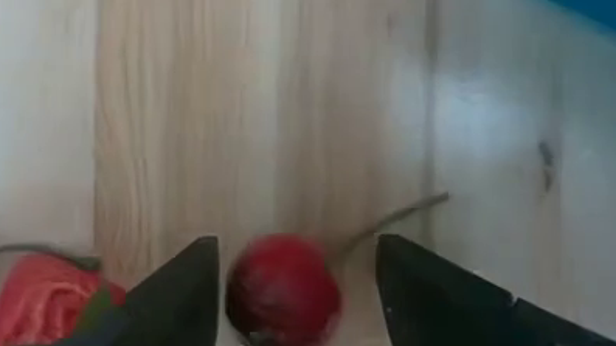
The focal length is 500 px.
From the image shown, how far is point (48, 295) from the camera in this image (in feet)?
0.31

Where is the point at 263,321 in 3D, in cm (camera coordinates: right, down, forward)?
(-0.9, 2.9, 9.8)

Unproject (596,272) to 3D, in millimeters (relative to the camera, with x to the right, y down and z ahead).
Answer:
(61, 21, 115)

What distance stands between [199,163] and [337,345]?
0.171ft

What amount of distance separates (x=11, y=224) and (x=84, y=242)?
19mm

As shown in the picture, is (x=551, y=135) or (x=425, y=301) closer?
(x=425, y=301)

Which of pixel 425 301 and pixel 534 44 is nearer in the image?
pixel 425 301

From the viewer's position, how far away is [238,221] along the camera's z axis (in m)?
0.12

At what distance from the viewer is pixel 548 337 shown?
6.6 centimetres

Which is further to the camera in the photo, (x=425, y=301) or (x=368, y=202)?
(x=368, y=202)

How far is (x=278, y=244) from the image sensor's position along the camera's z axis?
0.10m

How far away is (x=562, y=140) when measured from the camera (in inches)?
4.48

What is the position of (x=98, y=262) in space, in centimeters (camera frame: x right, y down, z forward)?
(-5.0, 2.2, 11.6)

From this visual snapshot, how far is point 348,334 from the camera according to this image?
116 millimetres

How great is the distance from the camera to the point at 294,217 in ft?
0.38

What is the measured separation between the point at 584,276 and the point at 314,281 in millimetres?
60

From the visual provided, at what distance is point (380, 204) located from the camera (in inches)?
4.52

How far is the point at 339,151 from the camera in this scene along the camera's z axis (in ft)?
0.38

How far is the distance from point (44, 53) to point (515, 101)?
109mm

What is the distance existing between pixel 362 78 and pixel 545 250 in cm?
5.4
